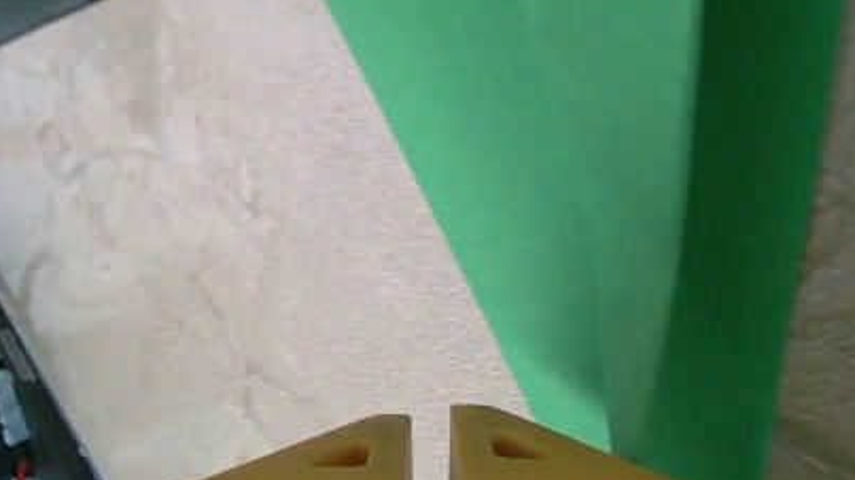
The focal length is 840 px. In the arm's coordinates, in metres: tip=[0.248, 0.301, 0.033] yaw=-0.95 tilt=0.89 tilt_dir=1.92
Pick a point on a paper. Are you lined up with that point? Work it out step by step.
Paper: pixel (603, 66)
Going straight down, the gripper lands at: (564, 382)
Offset right in the picture ≈ 0.008 m
Offset up in the picture ≈ 0.042 m
Picture right, in the arm's axes = (cos(yaw), sin(yaw)) = (cos(-0.95), sin(-0.95)) = (0.582, -0.813)
Picture up, in the arm's axes = (-sin(yaw), cos(yaw)) = (0.813, 0.582)
Move = offset right * picture right + offset up * picture up = 0.008 * (0.582, -0.813) + 0.042 * (0.813, 0.582) = (0.039, 0.018) m
New position = tip + move = (0.248, 0.301) + (0.039, 0.018) = (0.287, 0.319) m
Distance to move = sqrt(0.039^2 + 0.018^2) = 0.043 m
Lined up (within 0.02 m)? 0.043 >= 0.02, so no
